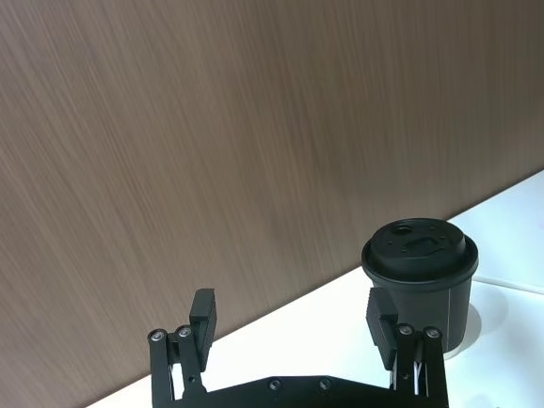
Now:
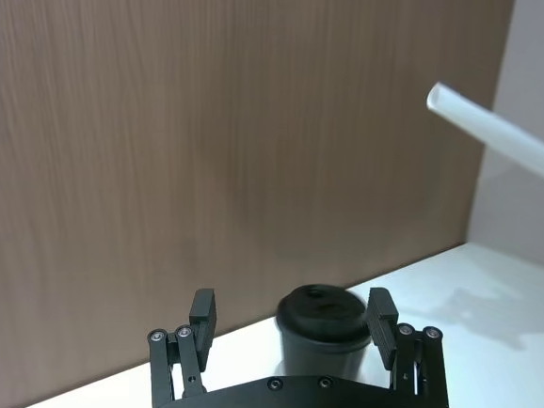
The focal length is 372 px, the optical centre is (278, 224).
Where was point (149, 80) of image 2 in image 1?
[184, 47]
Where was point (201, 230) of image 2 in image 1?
[275, 187]
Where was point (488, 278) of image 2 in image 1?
out of view
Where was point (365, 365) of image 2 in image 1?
[480, 298]
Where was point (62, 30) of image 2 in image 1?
[92, 23]
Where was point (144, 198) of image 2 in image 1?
[211, 167]
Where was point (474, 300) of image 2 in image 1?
out of view
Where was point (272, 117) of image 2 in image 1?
[323, 48]
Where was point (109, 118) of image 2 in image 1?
[158, 97]
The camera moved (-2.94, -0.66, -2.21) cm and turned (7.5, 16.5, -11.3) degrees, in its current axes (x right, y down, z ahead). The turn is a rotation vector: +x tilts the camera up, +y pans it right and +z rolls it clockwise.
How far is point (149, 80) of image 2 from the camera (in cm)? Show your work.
In image 1: (184, 47)
Lens distortion: small
Corrected for the turn = (184, 47) rotated by (-7.5, -16.5, 11.3) degrees = (104, 62)
Shift in x = 104 - 149 = -45 px
Pixels from centre = 104 - 278 = -174 px
Depth = (focal length × move right - pixels from centre × move ahead) / shift = (372 × (-2.94) - (-174) × (-2.21)) / (-45) = (-1093.68 - 384.54) / (-45) = -1478.22 / (-45) = 32.8 cm
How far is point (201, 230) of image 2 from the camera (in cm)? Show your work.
In image 1: (275, 187)
Lens distortion: small
Corrected for the turn = (275, 187) rotated by (-7.5, -16.5, 11.3) degrees = (168, 225)
Shift in x = 168 - 201 = -33 px
Pixels from centre = 168 - 278 = -110 px
Depth = (focal length × move right - pixels from centre × move ahead) / shift = (372 × (-2.94) - (-110) × (-2.21)) / (-33) = (-1093.68 - 243.1) / (-33) = -1336.78 / (-33) = 40.5 cm
